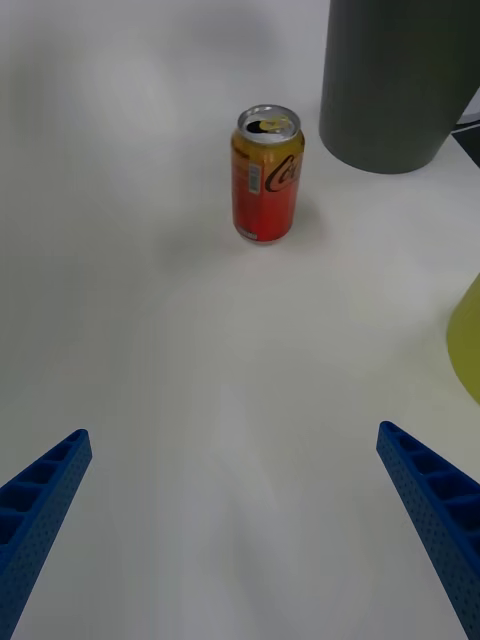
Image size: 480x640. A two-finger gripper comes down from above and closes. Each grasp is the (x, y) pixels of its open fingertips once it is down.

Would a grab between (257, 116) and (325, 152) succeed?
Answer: No

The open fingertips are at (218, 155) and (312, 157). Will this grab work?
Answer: Yes

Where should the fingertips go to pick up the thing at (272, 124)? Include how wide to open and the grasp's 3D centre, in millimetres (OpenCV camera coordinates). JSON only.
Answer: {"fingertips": [[218, 150], [313, 161]], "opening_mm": 86, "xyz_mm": [27, -151, 354]}

